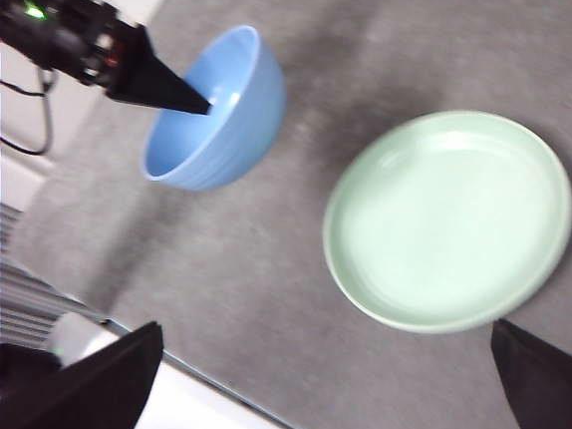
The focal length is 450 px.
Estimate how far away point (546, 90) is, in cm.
39.6
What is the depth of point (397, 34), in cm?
51.1
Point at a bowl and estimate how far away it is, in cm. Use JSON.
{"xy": [224, 136], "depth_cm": 30.2}
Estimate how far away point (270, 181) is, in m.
0.508
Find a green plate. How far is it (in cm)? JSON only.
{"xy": [448, 220], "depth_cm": 38.6}
